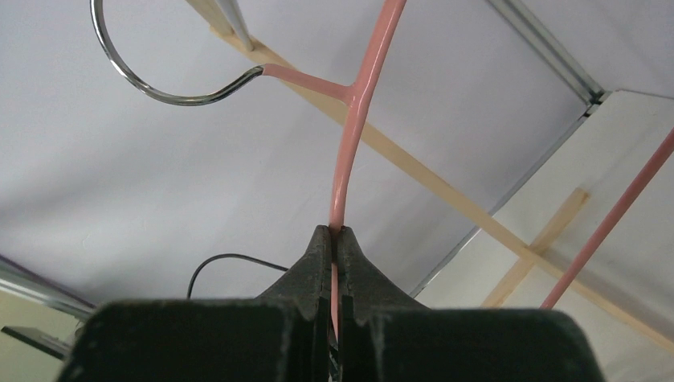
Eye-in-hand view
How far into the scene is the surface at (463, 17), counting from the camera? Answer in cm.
62.2cm
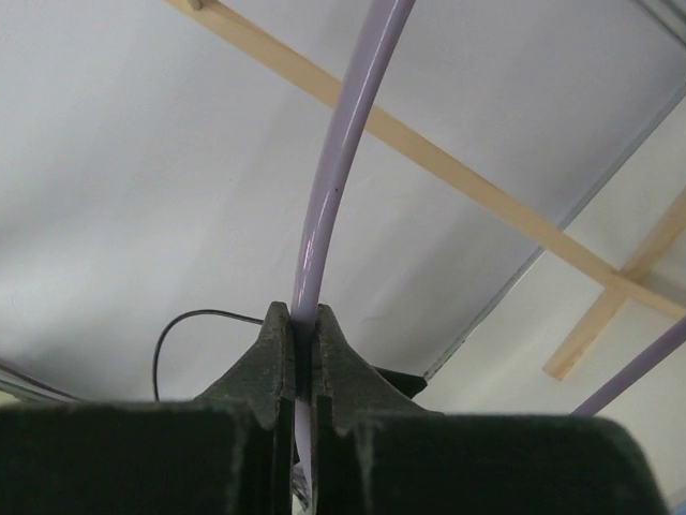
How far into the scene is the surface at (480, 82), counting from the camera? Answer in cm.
66.1cm
